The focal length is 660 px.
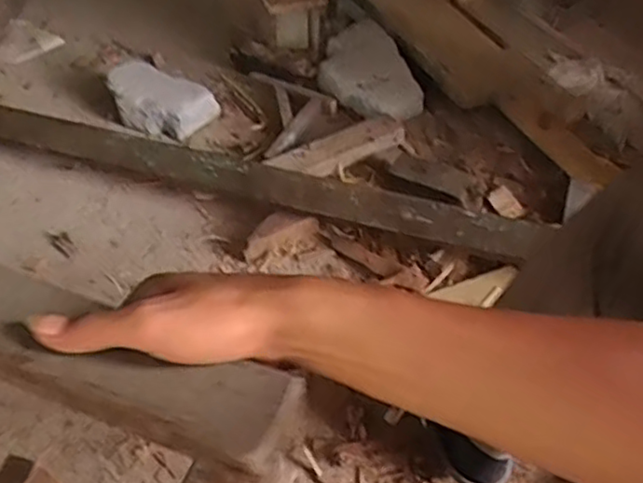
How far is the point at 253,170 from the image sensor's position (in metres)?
1.060

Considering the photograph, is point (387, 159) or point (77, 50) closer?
point (387, 159)

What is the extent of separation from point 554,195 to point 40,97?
3.363ft

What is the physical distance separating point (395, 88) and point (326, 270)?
0.455m

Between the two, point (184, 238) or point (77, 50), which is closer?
point (184, 238)

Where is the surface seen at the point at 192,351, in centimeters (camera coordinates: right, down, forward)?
(-6.5, 5.5, 33.1)

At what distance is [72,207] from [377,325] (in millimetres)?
943

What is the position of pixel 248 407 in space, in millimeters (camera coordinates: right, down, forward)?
(-37, 83, 331)

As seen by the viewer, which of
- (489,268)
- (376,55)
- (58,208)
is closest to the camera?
(489,268)

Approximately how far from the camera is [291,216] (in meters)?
1.071

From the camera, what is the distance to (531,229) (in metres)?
0.959

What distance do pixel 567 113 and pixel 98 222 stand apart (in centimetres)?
89.0

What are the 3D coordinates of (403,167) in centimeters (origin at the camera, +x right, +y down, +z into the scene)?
(14.3, -12.9, 114.9)

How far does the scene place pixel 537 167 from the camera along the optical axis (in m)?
1.190

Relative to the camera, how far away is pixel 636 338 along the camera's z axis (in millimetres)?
312

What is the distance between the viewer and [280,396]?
0.338 meters

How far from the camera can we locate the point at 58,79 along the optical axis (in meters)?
1.396

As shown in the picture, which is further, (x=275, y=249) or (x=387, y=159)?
(x=387, y=159)

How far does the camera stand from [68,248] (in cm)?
107.1

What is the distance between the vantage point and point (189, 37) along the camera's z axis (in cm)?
148.9

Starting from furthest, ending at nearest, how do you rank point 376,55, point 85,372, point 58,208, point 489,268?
1. point 376,55
2. point 58,208
3. point 489,268
4. point 85,372

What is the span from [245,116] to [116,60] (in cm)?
34.4
